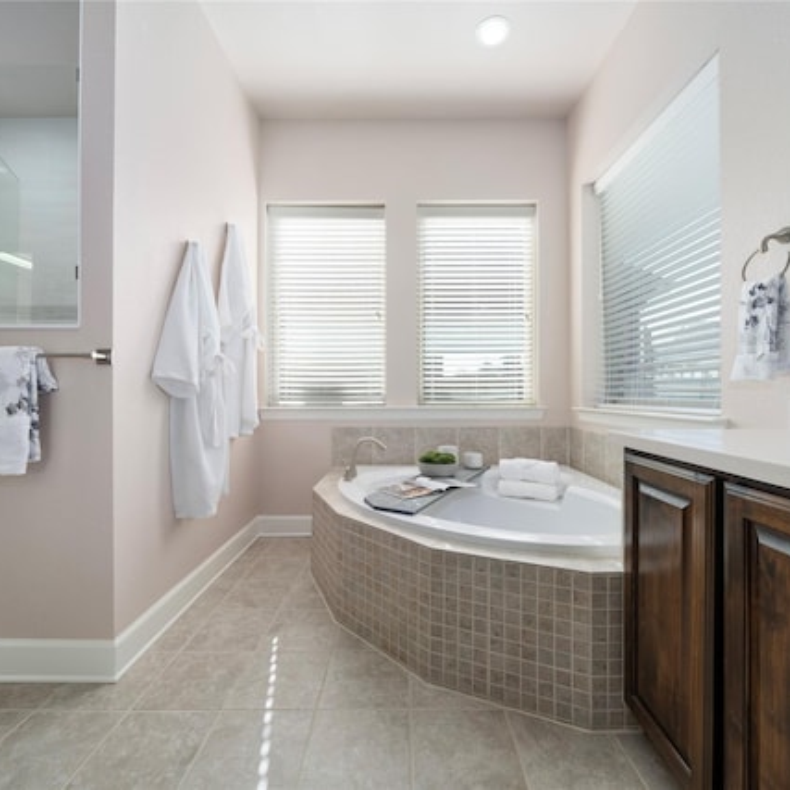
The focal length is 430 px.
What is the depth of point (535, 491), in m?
2.19
